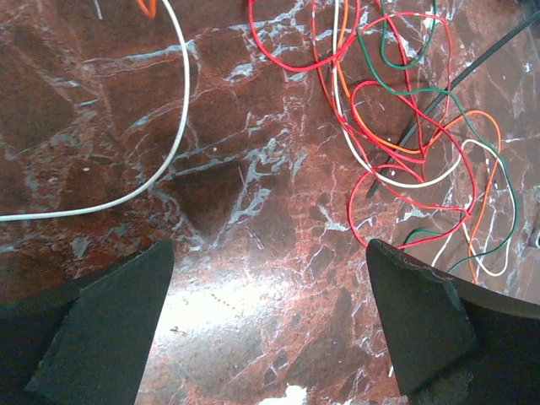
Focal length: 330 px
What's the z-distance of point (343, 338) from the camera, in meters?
Around 0.229 m.

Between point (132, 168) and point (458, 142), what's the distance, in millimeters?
~264 mm

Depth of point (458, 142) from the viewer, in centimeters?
Roughly 28.2 cm from the viewpoint.

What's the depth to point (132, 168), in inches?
The depth is 5.7 in.

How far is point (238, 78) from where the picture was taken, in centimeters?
Depth: 16.7 cm.

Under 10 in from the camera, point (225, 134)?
Yes.

